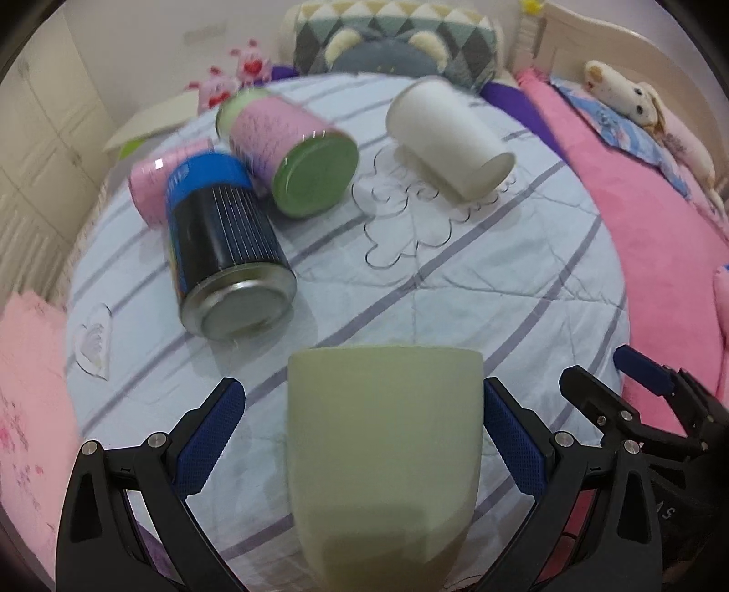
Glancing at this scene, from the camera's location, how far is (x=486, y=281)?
0.162m

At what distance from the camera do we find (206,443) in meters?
0.073

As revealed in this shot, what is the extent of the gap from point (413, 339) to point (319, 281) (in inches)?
2.59

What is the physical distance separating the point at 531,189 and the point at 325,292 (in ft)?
0.641

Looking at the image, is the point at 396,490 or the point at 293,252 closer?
the point at 396,490

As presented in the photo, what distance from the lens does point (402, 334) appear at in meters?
0.153

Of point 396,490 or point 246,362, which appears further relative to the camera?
point 246,362

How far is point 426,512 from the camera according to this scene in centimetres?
6.7

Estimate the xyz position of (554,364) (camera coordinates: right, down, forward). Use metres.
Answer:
(0.118, 0.039, 0.137)

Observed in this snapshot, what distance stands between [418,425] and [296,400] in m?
0.042

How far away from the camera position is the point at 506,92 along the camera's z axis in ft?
1.837

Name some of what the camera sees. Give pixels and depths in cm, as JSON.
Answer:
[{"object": "pale green cup", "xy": [385, 455], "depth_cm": 7.3}, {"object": "striped quilt", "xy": [479, 283], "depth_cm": 16.2}]

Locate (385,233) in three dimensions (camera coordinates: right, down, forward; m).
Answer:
(0.018, -0.043, 0.182)

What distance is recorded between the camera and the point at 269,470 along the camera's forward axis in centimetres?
12.3

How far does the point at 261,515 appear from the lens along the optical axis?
111 millimetres

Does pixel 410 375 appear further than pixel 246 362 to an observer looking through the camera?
No

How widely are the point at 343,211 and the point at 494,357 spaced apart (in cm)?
13.7

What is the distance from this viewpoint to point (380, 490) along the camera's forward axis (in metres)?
0.069
